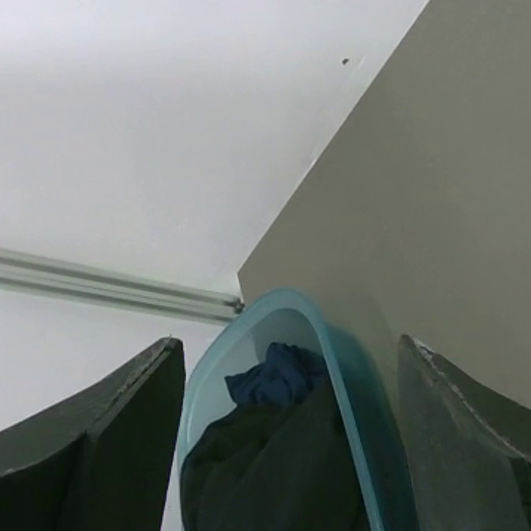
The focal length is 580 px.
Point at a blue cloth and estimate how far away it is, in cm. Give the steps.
Location: (282, 381)
Edges: (242, 405), (313, 352)
Span in the image = √((313 - 242)² + (405 - 352)²) = 89 px
Physical span ≈ 8.4 cm
Depth = focal length × physical span / span in the image = 580 × 8.4 / 89 = 54.7 cm
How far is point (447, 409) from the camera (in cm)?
9.9
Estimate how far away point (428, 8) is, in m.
0.509
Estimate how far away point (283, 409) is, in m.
0.484
